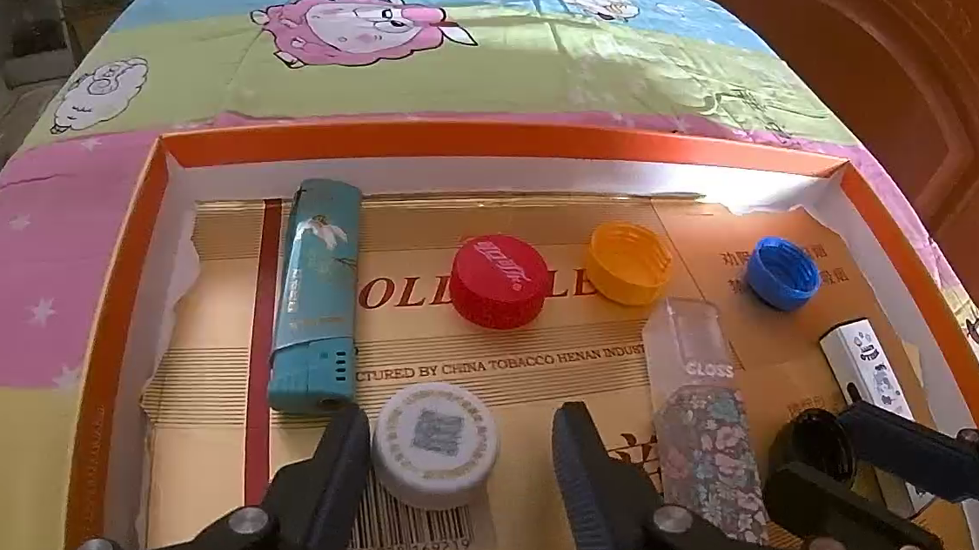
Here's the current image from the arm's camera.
Packing a shelf left to right in the order shown in the photo, does the teal lighter go in after or before the red cap at (501, 278)?
=> before
If the red cap at (501, 278) is tapped gently on its left side as the camera sees it, so it shifts a bit, are the teal lighter and the red cap at (501, 278) further apart or closer together afterwards?
=> further apart
If y counts upward from the bottom of the image, does max(y of the red cap at (501, 278), y of the white cap at (433, 439)) equal the y of the red cap at (501, 278)?
=> yes
Which is nearer to bumping into the top border of the picture: the teal lighter or the white cap at (433, 439)?
=> the teal lighter
